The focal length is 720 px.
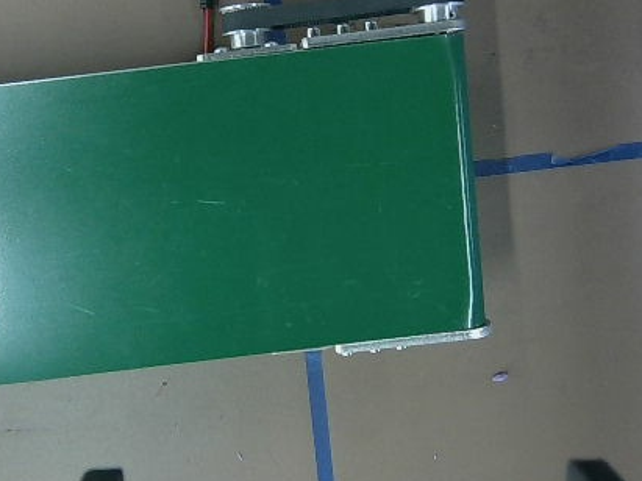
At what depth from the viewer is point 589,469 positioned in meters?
0.143

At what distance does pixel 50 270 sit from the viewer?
362 mm

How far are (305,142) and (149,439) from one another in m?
0.221

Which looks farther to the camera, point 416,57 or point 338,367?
point 338,367

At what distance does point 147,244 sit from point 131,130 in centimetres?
5.8

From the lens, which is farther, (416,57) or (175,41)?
(175,41)

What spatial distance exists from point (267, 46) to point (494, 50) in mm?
143

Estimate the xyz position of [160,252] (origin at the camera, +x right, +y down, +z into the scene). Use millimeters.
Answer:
(-82, 6, 364)

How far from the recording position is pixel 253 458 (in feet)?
1.507

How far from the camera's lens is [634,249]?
1.473 feet

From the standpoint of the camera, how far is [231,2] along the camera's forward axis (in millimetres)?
406

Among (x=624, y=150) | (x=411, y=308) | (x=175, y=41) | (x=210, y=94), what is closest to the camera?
(x=210, y=94)

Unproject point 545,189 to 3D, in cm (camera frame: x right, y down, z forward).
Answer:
(13.5, -3.1, 43.8)

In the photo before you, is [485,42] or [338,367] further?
[338,367]

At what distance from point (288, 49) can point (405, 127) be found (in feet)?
0.229

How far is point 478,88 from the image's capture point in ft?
1.393

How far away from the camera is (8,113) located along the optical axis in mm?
348

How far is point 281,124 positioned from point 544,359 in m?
0.230

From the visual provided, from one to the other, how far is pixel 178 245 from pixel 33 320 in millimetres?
84

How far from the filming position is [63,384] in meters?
0.443

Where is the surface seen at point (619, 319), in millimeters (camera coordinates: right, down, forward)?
(184, 49, 457)

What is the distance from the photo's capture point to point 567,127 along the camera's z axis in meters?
0.432

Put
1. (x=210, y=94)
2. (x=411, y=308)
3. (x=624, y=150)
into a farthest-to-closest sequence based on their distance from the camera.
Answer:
(x=624, y=150), (x=411, y=308), (x=210, y=94)
